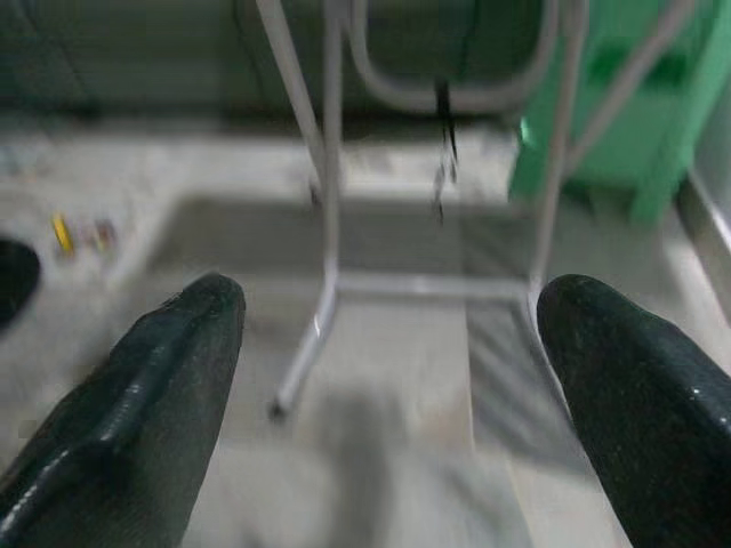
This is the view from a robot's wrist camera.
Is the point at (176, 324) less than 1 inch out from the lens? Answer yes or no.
No

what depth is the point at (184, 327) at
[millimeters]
Approx. 72 millimeters

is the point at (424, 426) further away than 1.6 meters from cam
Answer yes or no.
No

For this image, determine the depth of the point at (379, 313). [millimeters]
Approx. 896 millimeters

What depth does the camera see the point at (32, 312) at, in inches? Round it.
Approx. 37 inches

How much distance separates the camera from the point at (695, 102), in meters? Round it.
Approx. 0.87 meters

